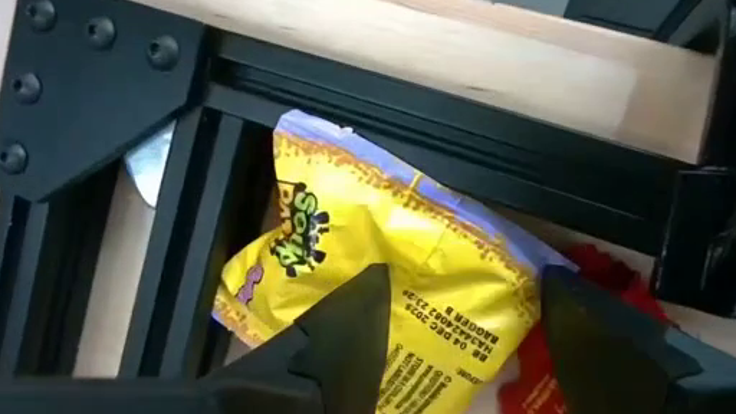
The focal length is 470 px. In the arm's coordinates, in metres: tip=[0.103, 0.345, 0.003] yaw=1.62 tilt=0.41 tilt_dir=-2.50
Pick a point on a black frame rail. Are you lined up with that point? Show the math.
Black frame rail: at (440, 117)
Going straight down, the gripper lands at: (471, 289)
Error right in the picture ~ -0.005 m
Error up in the picture ~ 0.038 m
Picture right, in the arm's axes = (cos(yaw), sin(yaw)) = (cos(1.62), sin(1.62)) = (-0.049, 0.999)
Picture up, in the arm's axes = (-sin(yaw), cos(yaw)) = (-0.999, -0.049)
Move = error right * picture right + error up * picture up = -0.005 * (-0.049, 0.999) + 0.038 * (-0.999, -0.049) = (-0.038, -0.007) m
Goal = tip + move = (0.103, 0.345) + (-0.038, -0.007) = (0.065, 0.338) m
Length of the move = sqrt((-0.038)**2 + (-0.007)**2) = 0.039 m
Lined up (within 0.02 m)? 0.039 >= 0.02, so no
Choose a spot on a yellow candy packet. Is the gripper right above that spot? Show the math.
Yellow candy packet: at (420, 260)
Going straight down, the gripper lands at: (471, 289)
Error right in the picture ~ -0.010 m
Error up in the picture ~ 0.007 m
Picture right, in the arm's axes = (cos(yaw), sin(yaw)) = (cos(1.62), sin(1.62)) = (-0.049, 0.999)
Picture up, in the arm's axes = (-sin(yaw), cos(yaw)) = (-0.999, -0.049)
Move = error right * picture right + error up * picture up = -0.010 * (-0.049, 0.999) + 0.007 * (-0.999, -0.049) = (-0.007, -0.010) m
Goal = tip + move = (0.103, 0.345) + (-0.007, -0.010) = (0.096, 0.335) m
Length of the move = sqrt((-0.007)**2 + (-0.010)**2) = 0.012 m
Lined up (within 0.02 m)? 0.012 < 0.02, so yes
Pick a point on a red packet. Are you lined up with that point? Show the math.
Red packet: at (542, 391)
Going straight down, the gripper lands at: (471, 289)
Error right in the picture ~ 0.017 m
Error up in the picture ~ -0.024 m
Picture right, in the arm's axes = (cos(yaw), sin(yaw)) = (cos(1.62), sin(1.62)) = (-0.049, 0.999)
Picture up, in the arm's axes = (-sin(yaw), cos(yaw)) = (-0.999, -0.049)
Move = error right * picture right + error up * picture up = 0.017 * (-0.049, 0.999) + (-0.024) * (-0.999, -0.049) = (0.023, 0.018) m
Goal = tip + move = (0.103, 0.345) + (0.023, 0.018) = (0.126, 0.363) m
Length of the move = sqrt(0.023**2 + 0.018**2) = 0.029 m
Lined up (within 0.02 m)? 0.029 >= 0.02, so no
